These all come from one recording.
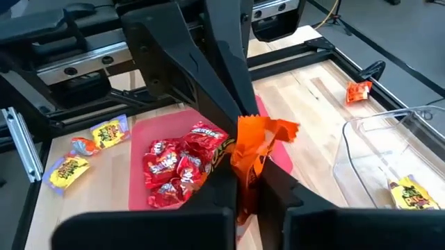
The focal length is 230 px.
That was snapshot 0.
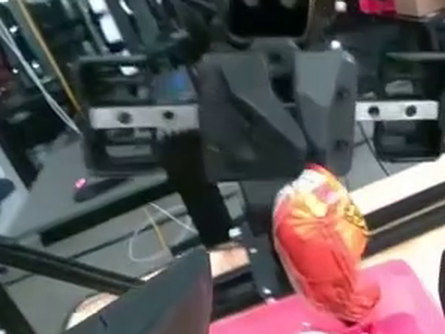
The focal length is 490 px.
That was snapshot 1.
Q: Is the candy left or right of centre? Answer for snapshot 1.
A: right
